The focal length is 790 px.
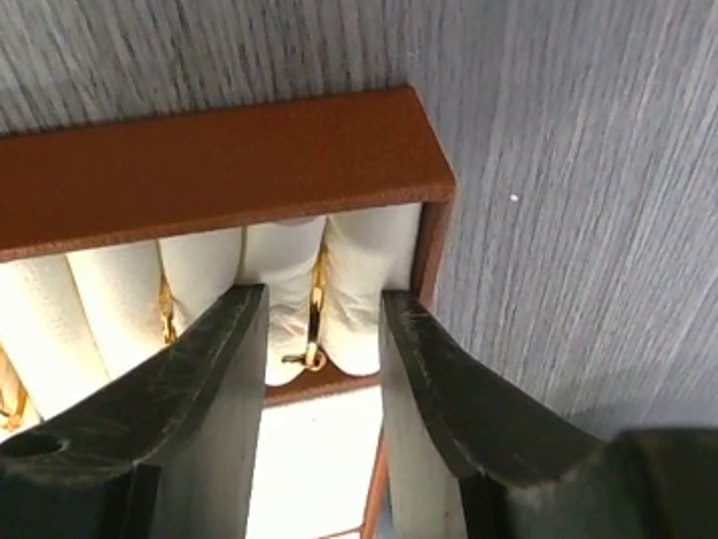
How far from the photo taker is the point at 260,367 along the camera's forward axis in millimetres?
137

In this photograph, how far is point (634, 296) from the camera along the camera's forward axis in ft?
0.71

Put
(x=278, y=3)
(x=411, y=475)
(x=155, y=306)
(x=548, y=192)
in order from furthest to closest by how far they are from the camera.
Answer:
(x=548, y=192) > (x=155, y=306) > (x=278, y=3) > (x=411, y=475)

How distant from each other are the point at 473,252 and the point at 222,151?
7.6 centimetres

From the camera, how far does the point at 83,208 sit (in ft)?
0.38

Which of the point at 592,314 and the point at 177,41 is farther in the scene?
the point at 592,314

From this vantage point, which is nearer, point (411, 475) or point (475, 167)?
point (411, 475)

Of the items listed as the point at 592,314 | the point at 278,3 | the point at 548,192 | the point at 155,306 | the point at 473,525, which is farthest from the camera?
the point at 592,314

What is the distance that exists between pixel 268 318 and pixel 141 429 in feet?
0.22

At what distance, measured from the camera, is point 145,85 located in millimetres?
120

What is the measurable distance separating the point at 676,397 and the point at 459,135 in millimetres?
182

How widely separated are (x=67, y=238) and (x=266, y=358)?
5.0cm

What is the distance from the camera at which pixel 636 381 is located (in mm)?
266

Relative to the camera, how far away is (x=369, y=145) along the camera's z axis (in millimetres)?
125

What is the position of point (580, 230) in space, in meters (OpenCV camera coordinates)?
(0.051, -0.009, 0.185)

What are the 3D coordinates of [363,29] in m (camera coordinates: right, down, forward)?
(0.001, -0.038, 0.122)

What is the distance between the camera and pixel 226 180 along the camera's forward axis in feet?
0.39

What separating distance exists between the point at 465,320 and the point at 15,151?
122 mm

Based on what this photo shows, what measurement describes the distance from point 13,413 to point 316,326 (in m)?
0.06

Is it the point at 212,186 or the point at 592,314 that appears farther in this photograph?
the point at 592,314

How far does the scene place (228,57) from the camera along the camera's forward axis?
0.12m

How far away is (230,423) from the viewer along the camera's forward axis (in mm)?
101

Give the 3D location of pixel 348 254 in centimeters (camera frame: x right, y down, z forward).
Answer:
(-0.2, -0.3, 14.0)
